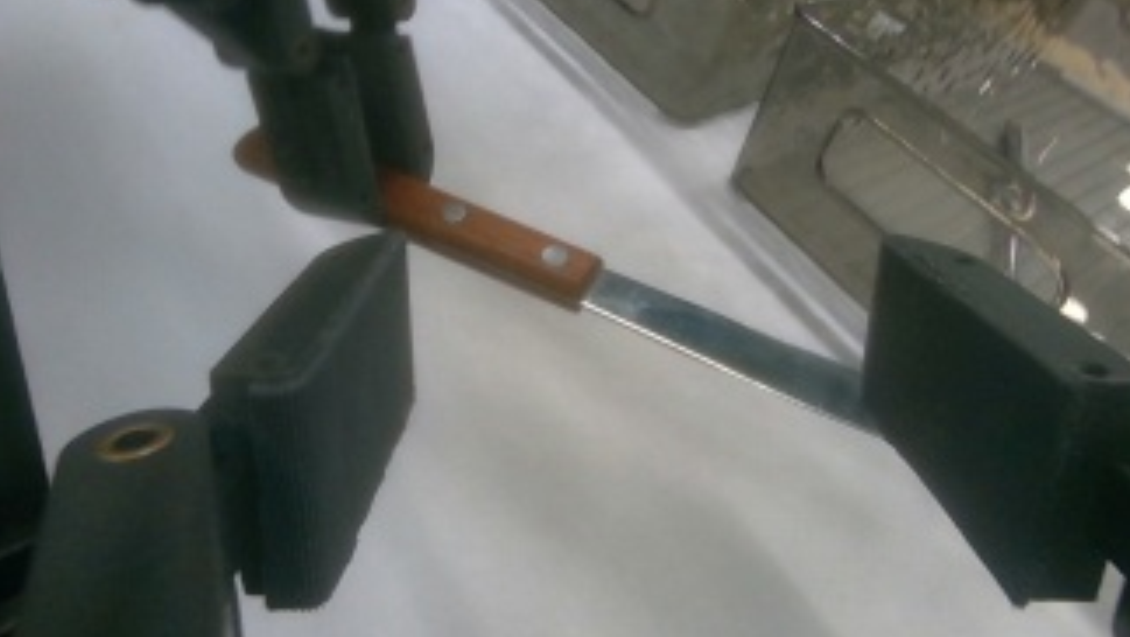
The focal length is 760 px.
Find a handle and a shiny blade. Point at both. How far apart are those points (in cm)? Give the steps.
Handle: at (481, 239), depth ≈ 17.5 cm
Shiny blade: at (676, 323), depth ≈ 17.0 cm
Offset across the image ≈ 4.8 cm
Depth offset = 17.5 - 17.0 = 0.5 cm
Distance = √(offset across the image² + depth offset²) = √(4.8² + 0.5²) = 4.8 cm
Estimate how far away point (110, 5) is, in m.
0.307
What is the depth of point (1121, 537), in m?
0.069
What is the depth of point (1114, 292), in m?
0.195
